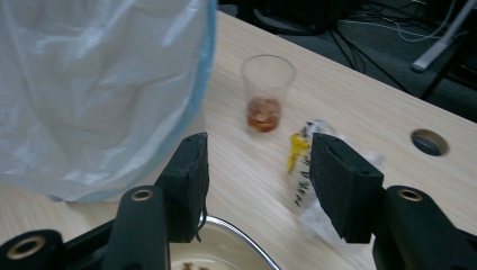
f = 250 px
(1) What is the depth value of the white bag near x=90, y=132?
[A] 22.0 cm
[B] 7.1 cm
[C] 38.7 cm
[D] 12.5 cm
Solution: A
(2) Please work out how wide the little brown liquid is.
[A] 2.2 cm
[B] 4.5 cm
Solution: B
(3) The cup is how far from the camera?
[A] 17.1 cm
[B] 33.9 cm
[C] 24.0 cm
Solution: B
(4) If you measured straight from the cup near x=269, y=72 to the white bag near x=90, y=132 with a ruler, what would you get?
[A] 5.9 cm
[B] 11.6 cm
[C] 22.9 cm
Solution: C
